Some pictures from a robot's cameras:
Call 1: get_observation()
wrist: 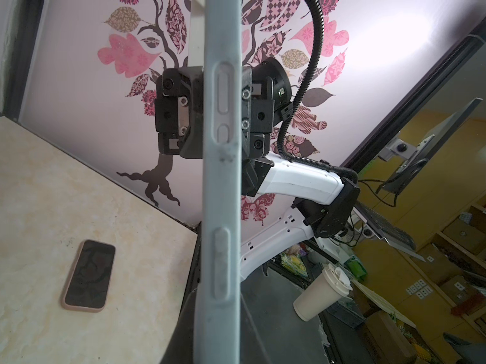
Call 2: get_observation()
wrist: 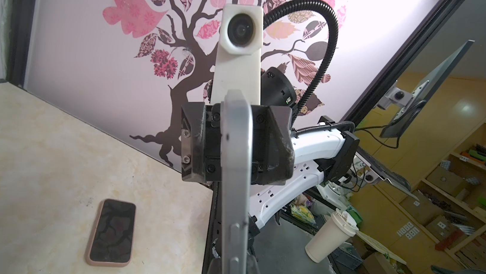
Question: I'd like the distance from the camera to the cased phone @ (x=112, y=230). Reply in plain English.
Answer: The z-distance from the camera to the cased phone @ (x=112, y=230) is 41.5 cm.

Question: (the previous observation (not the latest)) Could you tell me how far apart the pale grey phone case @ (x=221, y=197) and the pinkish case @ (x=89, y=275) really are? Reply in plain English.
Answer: Going straight from the pale grey phone case @ (x=221, y=197) to the pinkish case @ (x=89, y=275) covers 49.0 cm.

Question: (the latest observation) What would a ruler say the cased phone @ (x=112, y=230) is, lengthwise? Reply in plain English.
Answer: The overall length of the cased phone @ (x=112, y=230) works out to 14.2 cm.

